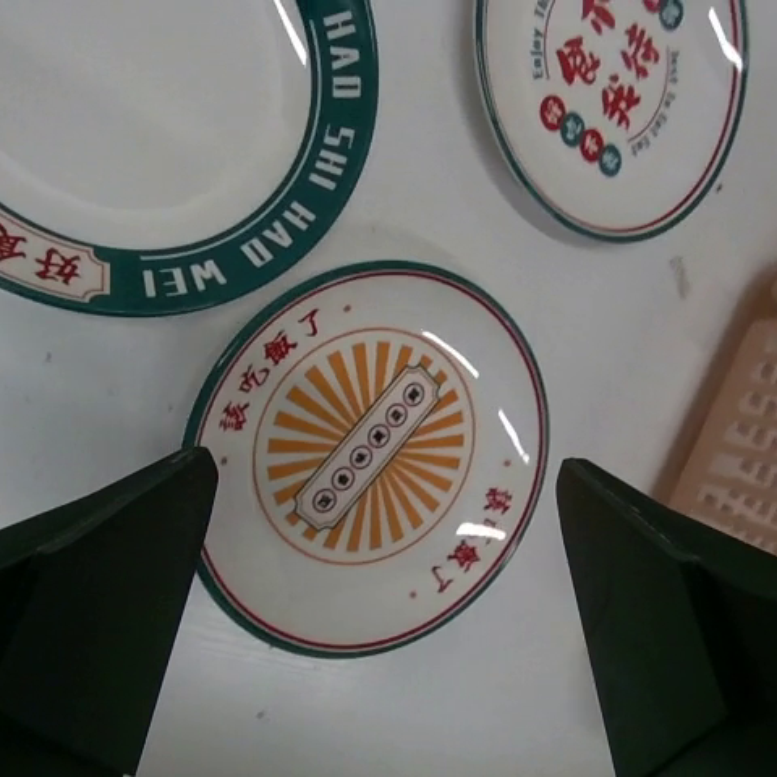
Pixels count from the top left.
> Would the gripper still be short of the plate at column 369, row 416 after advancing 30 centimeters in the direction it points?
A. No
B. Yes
A. No
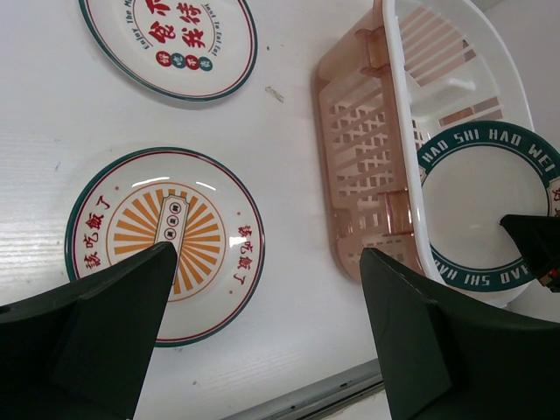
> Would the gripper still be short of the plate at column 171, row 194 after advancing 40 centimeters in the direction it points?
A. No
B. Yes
A. No
